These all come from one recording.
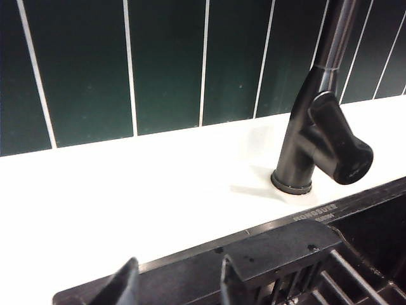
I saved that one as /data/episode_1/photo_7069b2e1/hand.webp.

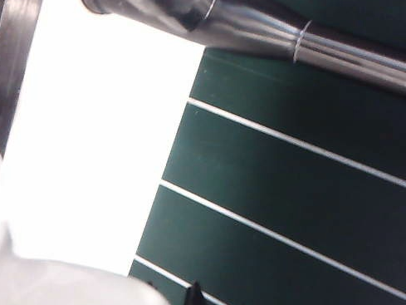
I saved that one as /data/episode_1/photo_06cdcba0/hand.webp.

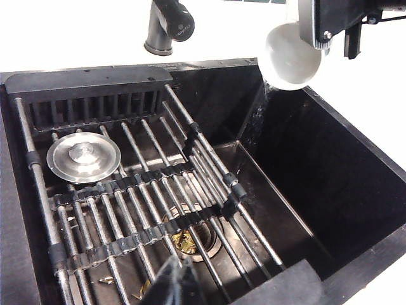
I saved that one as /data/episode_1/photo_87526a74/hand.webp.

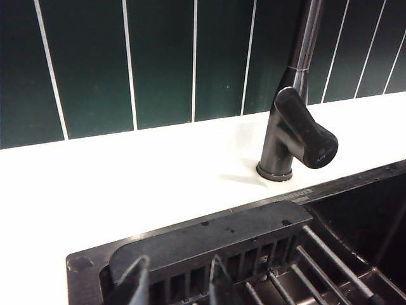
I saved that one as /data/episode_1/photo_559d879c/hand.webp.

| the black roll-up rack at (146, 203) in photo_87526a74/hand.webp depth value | 363 millimetres |
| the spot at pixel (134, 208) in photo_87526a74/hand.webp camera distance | 362 millimetres |
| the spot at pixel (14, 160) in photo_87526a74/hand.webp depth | 285 millimetres |
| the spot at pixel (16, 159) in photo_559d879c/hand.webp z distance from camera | 307 millimetres |
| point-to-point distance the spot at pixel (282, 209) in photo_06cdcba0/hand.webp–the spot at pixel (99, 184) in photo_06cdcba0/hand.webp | 162 millimetres |
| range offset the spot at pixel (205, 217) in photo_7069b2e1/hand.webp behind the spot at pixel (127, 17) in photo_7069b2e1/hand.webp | 46 millimetres |
